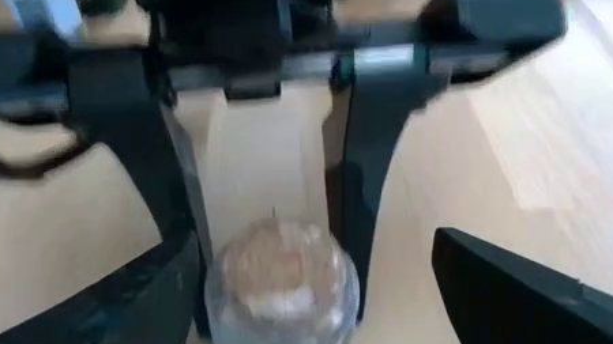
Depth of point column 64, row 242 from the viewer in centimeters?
By my estimate, point column 64, row 242 is 17.6cm from the camera.
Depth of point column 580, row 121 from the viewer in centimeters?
By my estimate, point column 580, row 121 is 24.1cm from the camera.
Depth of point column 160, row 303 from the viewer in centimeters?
By my estimate, point column 160, row 303 is 7.8cm from the camera.
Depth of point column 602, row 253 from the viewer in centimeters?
By my estimate, point column 602, row 253 is 18.4cm from the camera.
